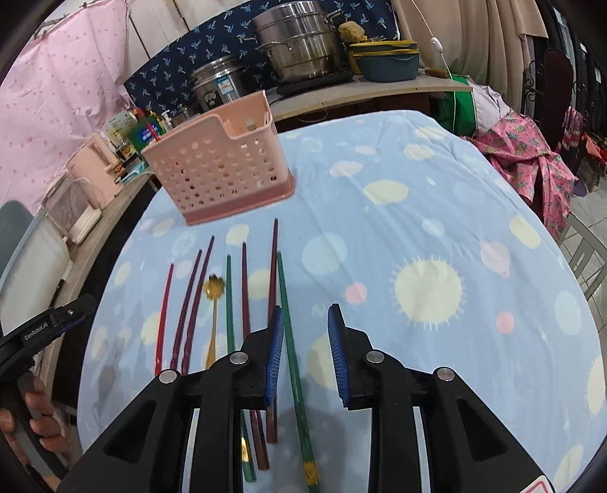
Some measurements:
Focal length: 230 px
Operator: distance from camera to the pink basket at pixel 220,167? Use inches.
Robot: 10.9
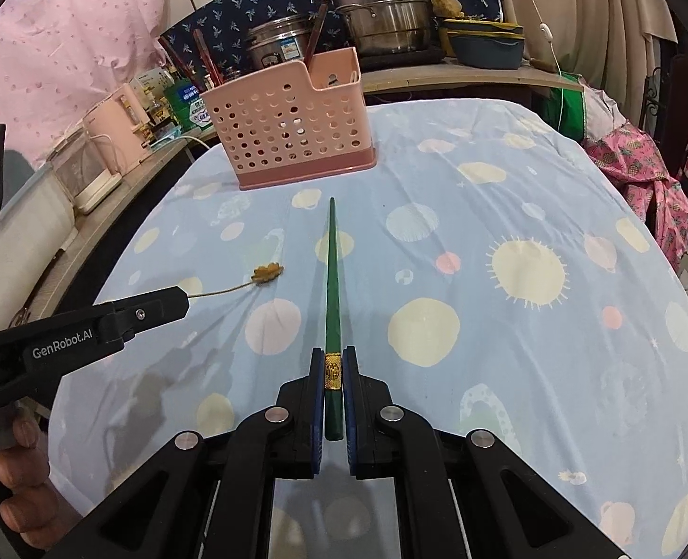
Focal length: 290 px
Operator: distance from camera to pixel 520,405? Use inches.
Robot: 5.2
